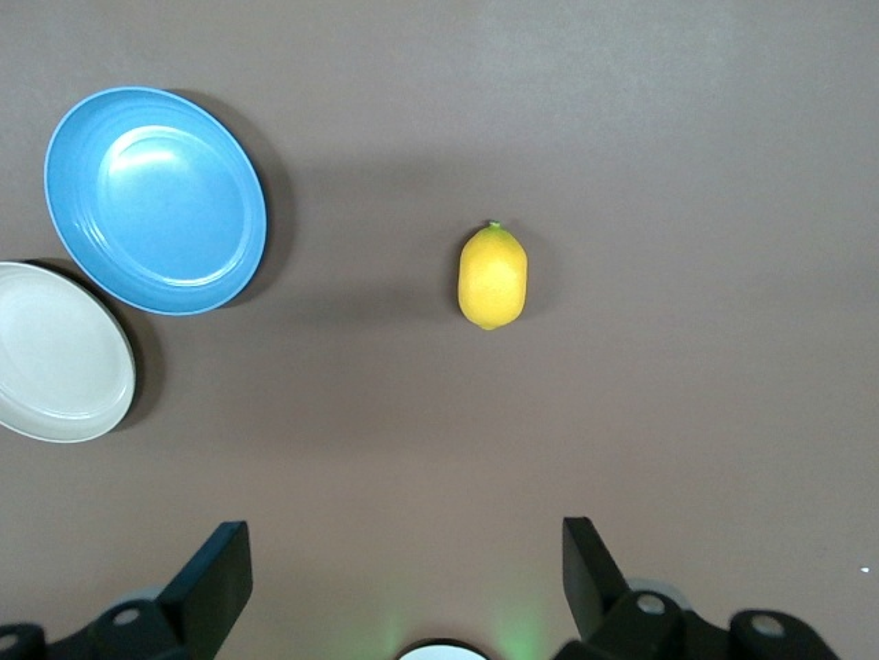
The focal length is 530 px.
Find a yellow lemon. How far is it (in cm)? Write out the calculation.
Pixel: (492, 277)
Edge pixels: (493, 222), (493, 329)
Size in pixels = 329 - 222 = 107 px
Real size ≈ 9.1 cm
Depth = focal length * real size / size in pixels = 530 * 9.1 / 107 = 45.1 cm
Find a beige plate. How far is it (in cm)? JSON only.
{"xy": [63, 355], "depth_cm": 54.0}
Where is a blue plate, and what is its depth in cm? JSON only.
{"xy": [155, 201], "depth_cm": 48.0}
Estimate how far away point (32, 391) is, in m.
0.56
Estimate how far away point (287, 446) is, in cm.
57.5
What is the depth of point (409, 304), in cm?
50.6
